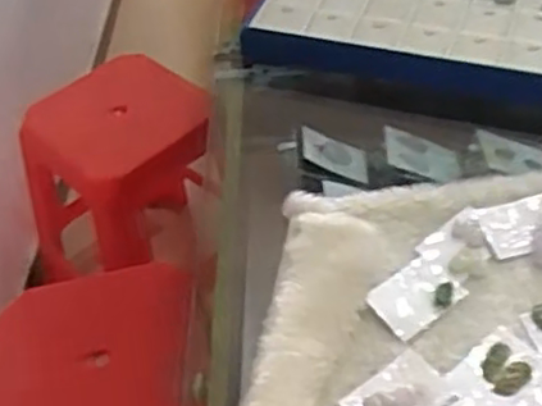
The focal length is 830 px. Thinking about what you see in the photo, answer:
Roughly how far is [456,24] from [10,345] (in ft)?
2.366

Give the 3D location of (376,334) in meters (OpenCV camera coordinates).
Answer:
(0.071, 0.089, 0.581)

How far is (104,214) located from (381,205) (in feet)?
3.777

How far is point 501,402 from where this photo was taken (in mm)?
542

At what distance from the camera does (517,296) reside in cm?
60.2

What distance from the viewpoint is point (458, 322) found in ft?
1.938

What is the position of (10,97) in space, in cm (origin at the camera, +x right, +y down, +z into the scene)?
(-47.7, -19.2, 148.7)

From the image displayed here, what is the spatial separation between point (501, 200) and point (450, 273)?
83mm

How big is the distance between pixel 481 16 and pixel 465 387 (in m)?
0.412

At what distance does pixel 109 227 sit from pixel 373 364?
1253mm

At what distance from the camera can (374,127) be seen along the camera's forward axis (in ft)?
2.763

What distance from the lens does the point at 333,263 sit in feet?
1.950

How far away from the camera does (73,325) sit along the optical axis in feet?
3.694

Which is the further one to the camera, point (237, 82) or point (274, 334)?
point (237, 82)

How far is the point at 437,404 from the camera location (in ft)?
1.787

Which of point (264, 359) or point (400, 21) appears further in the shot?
point (400, 21)

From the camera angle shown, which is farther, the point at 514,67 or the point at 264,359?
the point at 514,67

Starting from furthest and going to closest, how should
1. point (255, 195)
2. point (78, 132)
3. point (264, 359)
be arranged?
point (78, 132) > point (255, 195) > point (264, 359)

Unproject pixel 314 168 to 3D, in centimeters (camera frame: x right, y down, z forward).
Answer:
(4.2, -3.4, 79.9)

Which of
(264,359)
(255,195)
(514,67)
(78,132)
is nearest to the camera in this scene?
(264,359)

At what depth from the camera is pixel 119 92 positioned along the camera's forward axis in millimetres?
1463

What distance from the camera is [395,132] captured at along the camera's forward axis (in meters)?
0.811

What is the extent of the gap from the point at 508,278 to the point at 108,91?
1.006 meters
